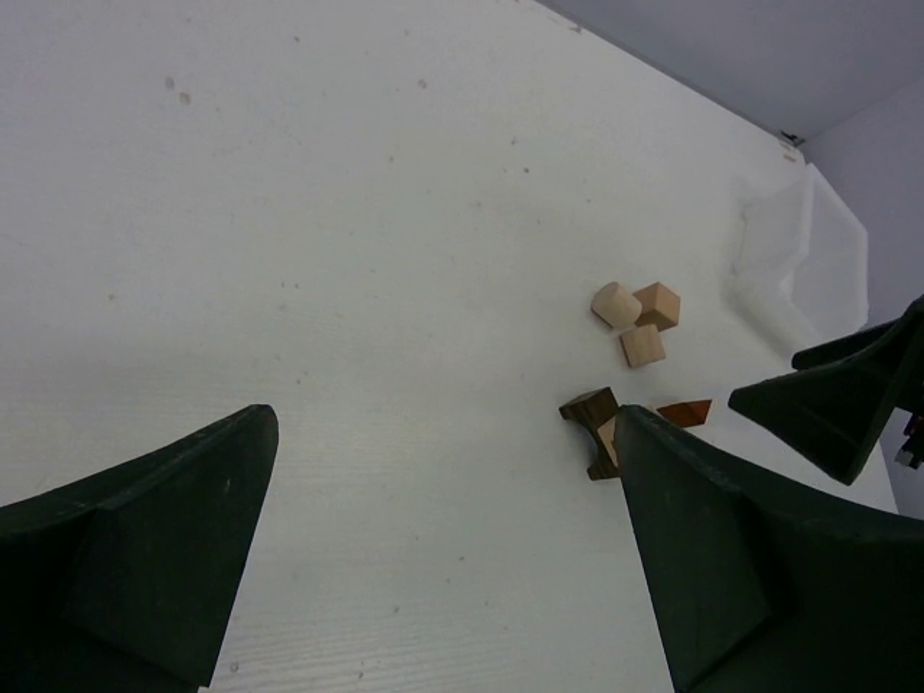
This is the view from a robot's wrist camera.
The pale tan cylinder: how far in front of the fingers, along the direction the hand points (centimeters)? 24.7 centimetres
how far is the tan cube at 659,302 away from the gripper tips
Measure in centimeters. 37.1 centimetres
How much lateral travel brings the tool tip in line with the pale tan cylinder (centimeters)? 12.4 centimetres to the right
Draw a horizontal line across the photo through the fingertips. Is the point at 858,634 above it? no
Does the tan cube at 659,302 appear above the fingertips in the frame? yes
